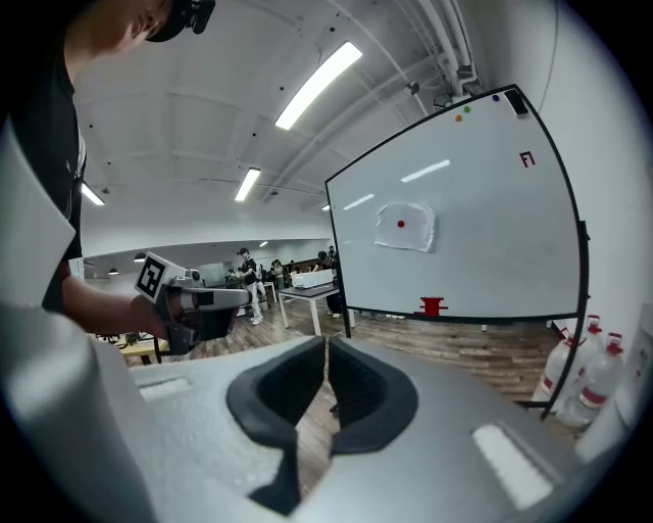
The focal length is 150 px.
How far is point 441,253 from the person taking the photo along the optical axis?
55.4 centimetres

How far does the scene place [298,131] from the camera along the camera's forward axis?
2443mm

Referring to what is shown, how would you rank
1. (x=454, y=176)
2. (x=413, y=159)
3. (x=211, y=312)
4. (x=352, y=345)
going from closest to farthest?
(x=352, y=345) → (x=211, y=312) → (x=454, y=176) → (x=413, y=159)

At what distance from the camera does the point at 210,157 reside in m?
2.47

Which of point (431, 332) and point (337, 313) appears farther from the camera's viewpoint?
point (337, 313)

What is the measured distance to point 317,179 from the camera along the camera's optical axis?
4132mm

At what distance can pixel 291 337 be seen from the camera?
2.46 metres

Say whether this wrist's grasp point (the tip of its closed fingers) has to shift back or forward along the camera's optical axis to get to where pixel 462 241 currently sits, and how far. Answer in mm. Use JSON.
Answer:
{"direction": "forward", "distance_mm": 378}

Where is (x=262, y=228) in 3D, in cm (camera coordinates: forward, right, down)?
(462.3, -204.3, -101.9)

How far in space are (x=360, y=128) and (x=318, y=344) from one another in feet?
11.72

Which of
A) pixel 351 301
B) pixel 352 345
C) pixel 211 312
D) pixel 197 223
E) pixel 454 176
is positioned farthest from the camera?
pixel 197 223

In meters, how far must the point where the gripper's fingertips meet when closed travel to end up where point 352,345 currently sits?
0.03

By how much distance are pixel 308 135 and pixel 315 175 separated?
1.32 m

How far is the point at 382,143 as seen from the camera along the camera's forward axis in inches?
26.83

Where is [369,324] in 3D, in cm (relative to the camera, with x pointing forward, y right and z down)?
(254.6, 74.7, 112.1)

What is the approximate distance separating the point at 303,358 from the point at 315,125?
3472 millimetres

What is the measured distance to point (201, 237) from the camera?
353.8 centimetres

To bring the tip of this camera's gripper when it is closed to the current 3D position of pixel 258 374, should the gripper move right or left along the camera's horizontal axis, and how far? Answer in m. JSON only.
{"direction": "left", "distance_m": 0.024}

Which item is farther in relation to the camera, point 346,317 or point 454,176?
point 346,317

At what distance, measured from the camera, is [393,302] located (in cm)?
75.2

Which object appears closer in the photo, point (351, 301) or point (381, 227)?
point (381, 227)

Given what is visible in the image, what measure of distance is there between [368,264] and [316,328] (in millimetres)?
1569

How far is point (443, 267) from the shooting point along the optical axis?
0.55 meters

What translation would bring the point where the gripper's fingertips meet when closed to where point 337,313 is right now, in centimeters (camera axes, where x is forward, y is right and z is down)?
(312.7, 22.2, 108.5)

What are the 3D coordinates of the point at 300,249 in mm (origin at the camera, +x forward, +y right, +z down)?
(5855, -1029, -412)

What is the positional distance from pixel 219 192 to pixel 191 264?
2.40m

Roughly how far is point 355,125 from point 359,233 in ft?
9.18
